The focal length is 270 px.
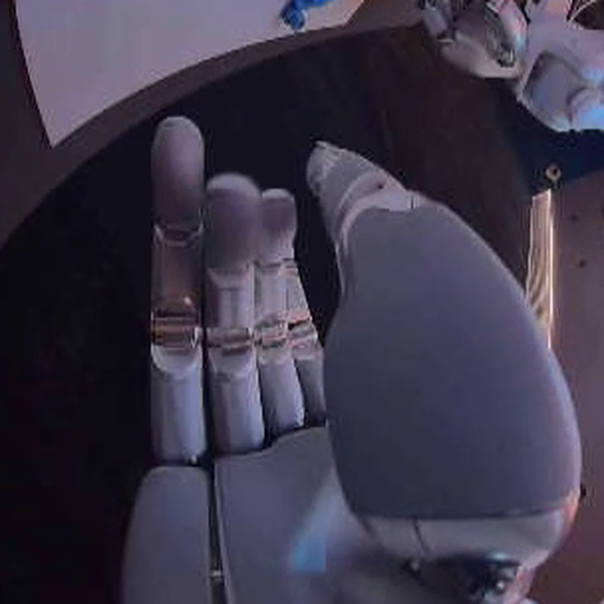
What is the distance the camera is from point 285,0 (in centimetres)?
19.5

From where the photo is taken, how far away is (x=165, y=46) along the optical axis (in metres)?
0.153

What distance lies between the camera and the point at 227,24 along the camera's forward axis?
179mm

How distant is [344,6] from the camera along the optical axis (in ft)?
0.872

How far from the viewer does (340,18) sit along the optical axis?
0.294 meters

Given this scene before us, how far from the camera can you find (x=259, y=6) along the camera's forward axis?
0.182 metres

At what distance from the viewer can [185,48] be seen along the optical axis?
17.1 cm

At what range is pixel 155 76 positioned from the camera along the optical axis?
17.3 centimetres

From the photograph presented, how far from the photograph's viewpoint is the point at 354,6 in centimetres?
27.9
